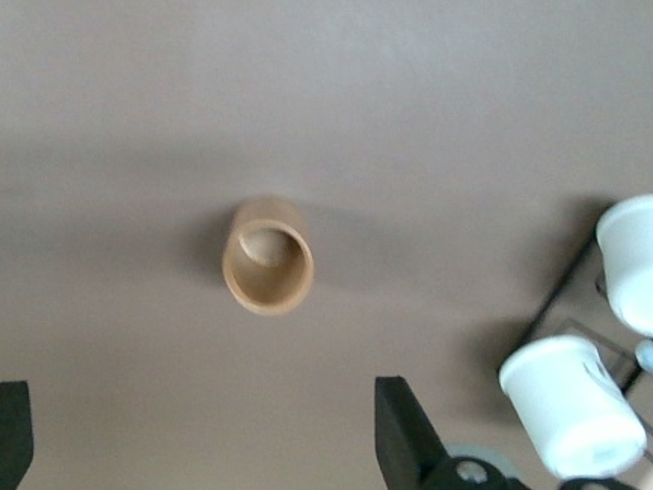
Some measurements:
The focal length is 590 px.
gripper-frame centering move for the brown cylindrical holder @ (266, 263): 4cm to the right; 8cm down
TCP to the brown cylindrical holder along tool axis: 43cm
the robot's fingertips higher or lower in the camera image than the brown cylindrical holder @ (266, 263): lower
